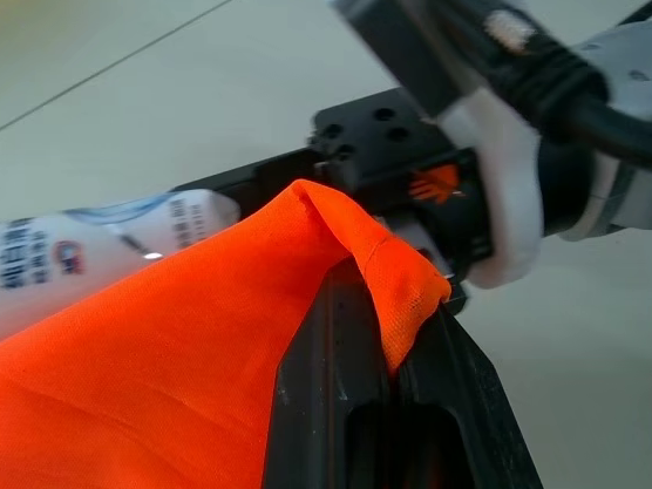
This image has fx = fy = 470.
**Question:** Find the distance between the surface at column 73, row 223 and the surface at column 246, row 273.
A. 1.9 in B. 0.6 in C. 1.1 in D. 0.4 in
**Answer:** A

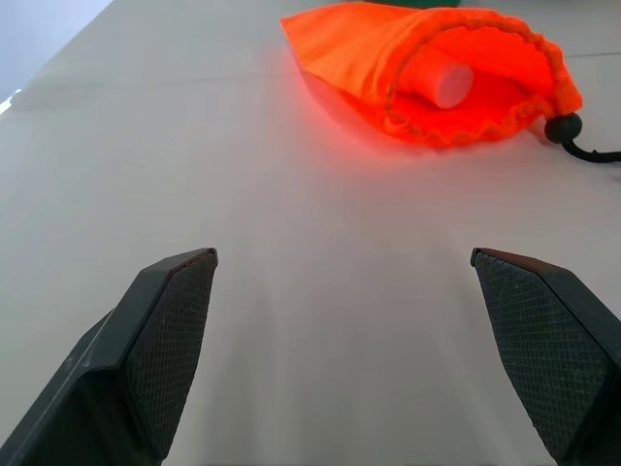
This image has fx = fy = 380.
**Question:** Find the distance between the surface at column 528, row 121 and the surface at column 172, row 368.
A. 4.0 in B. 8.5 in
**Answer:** B

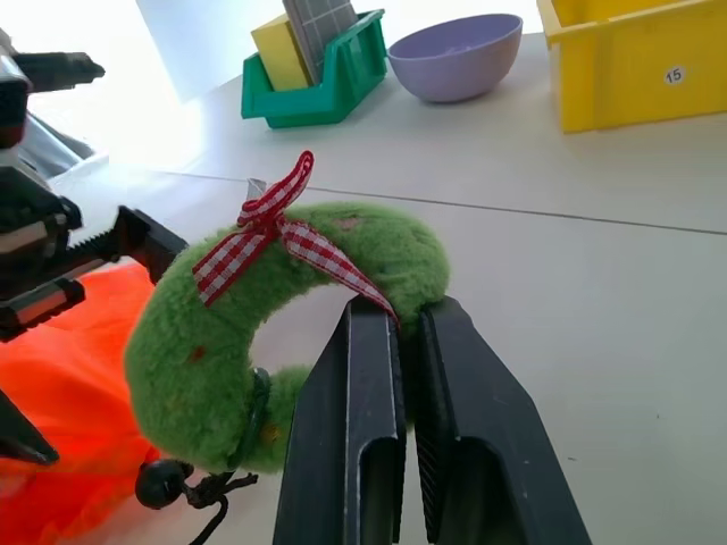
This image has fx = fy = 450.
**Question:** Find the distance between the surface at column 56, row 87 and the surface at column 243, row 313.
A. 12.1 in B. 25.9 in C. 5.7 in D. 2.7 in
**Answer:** C

